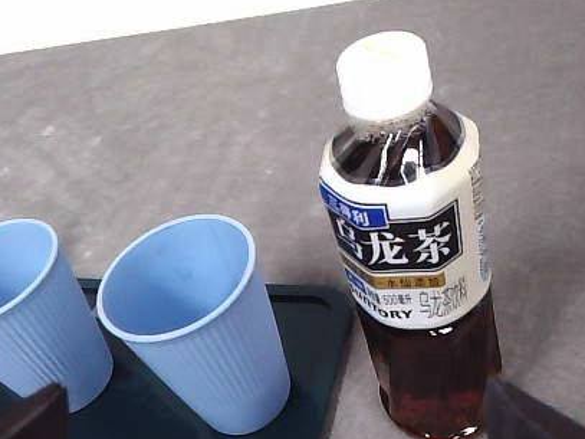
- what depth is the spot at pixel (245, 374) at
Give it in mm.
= 322
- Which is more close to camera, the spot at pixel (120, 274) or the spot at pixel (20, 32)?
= spot at pixel (120, 274)
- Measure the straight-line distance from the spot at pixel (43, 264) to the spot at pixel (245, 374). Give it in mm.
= 150
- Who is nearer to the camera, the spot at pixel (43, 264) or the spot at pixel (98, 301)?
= spot at pixel (98, 301)
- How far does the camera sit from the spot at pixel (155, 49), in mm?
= 767
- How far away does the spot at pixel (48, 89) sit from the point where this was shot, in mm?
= 764
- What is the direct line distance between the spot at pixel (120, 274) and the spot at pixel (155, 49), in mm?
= 496
